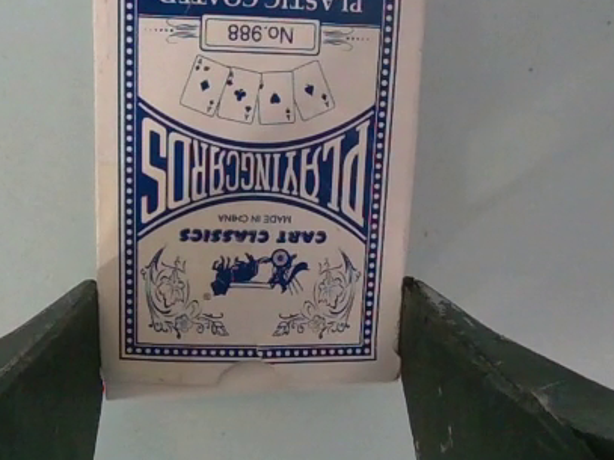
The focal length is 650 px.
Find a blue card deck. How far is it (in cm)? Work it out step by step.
Pixel: (261, 32)
Opposite edges: (97, 161), (412, 161)
Apparent size = 412 − 97 = 315 px
Actual size ≈ 5.4 cm
Depth = focal length × actual size ÷ apparent size = 650 × 5.4 ÷ 315 = 11.1 cm
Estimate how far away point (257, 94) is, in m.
0.108
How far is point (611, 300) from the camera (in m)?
0.162
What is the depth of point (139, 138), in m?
0.109
